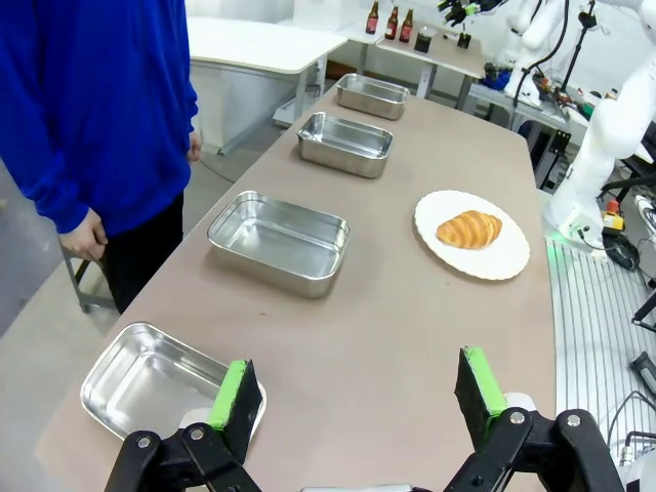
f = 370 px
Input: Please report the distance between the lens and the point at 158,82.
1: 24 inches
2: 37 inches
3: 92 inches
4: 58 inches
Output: 1
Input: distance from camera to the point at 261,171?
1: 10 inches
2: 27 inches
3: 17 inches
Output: 2
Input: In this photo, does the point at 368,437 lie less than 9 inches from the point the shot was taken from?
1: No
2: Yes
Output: 1
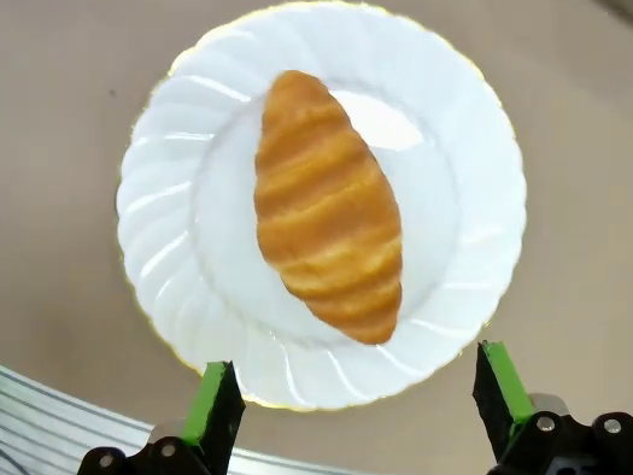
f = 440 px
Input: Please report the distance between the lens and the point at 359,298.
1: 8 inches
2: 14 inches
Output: 1
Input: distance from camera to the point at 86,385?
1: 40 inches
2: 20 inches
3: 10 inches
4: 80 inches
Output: 3
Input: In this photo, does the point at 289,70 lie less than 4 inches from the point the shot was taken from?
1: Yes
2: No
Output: 2
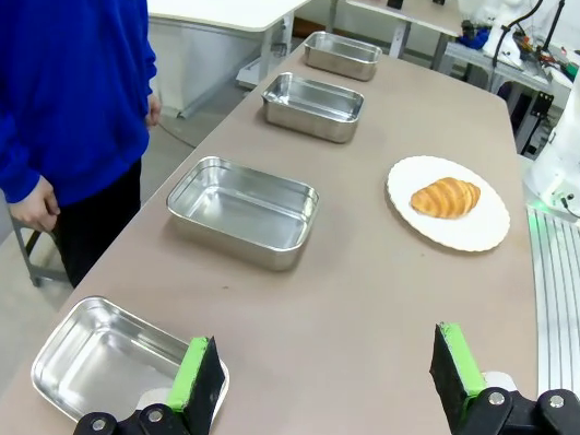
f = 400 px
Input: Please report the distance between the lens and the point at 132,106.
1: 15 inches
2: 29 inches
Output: 2
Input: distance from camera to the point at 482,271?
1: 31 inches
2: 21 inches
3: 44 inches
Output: 2
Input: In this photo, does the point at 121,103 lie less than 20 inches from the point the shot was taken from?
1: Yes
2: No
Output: 2
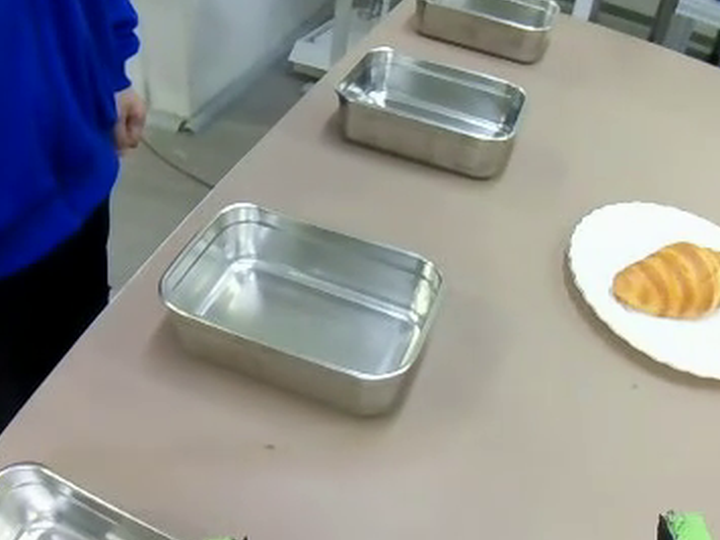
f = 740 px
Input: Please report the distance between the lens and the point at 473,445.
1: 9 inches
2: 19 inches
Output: 2
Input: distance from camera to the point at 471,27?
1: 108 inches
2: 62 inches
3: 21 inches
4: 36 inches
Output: 4
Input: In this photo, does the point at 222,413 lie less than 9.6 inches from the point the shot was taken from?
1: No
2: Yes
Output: 1
